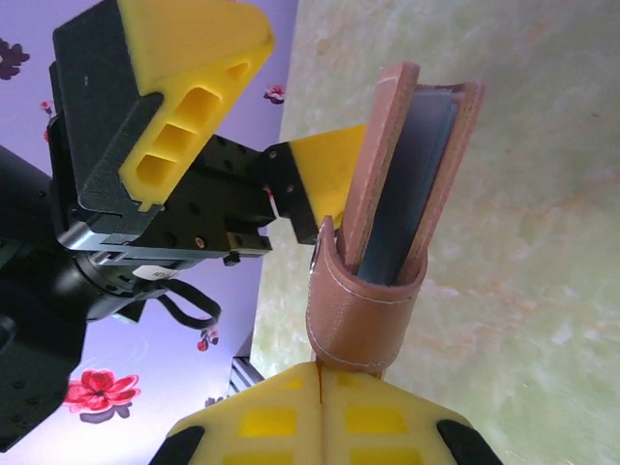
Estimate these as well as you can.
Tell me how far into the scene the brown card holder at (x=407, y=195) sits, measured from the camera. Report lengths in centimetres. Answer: I'd say 8.2 cm.
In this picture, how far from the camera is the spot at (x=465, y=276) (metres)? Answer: I'd estimate 0.274 m.
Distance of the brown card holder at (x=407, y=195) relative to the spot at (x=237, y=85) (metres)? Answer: The distance is about 0.059 m.
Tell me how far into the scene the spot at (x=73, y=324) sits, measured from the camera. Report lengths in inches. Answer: Depth: 8.3 in.
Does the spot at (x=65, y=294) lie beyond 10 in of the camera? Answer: No
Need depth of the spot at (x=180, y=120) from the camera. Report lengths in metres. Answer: Roughly 0.105 m.
